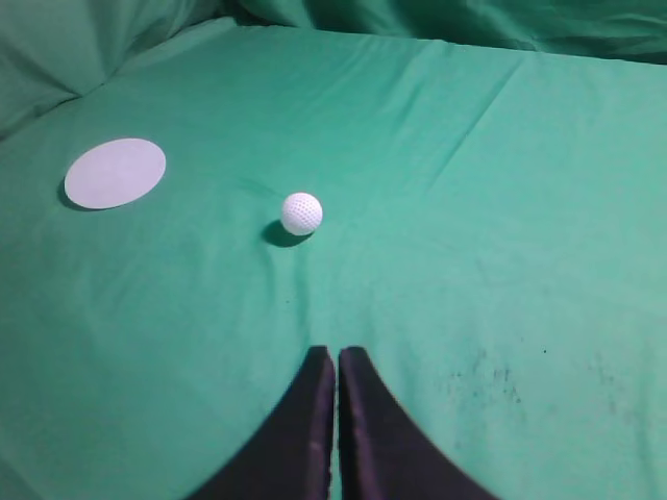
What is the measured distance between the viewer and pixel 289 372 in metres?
0.393

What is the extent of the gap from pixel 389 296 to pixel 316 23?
2.023 feet

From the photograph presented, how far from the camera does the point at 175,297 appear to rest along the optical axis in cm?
47.4

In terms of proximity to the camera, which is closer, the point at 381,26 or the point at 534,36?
the point at 534,36

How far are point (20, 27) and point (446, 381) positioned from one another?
29.84 inches

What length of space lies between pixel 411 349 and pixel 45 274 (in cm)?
38.7

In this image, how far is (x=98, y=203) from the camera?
0.598m

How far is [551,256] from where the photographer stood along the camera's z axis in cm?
43.0

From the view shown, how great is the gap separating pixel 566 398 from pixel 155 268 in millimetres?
378

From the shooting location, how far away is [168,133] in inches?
27.56

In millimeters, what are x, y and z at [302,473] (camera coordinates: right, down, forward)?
(-4, 32, 68)

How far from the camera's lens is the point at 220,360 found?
0.412 metres

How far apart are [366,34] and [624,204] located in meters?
0.502

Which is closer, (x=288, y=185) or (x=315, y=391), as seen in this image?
(x=315, y=391)

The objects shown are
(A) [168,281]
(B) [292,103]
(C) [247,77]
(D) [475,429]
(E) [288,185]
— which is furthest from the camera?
(C) [247,77]

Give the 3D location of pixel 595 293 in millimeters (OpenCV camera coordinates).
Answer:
(200, 47, 397)

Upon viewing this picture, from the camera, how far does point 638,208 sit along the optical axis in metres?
0.450

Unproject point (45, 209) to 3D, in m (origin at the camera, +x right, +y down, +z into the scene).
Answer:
(-0.349, -0.027, 0.620)

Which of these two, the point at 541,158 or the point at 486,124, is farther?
the point at 486,124

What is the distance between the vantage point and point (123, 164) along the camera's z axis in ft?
2.109

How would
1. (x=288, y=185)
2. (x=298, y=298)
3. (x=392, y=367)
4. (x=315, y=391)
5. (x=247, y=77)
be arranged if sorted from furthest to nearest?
(x=247, y=77)
(x=288, y=185)
(x=298, y=298)
(x=392, y=367)
(x=315, y=391)

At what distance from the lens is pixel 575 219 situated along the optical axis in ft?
1.490

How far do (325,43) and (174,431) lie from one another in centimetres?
63.6
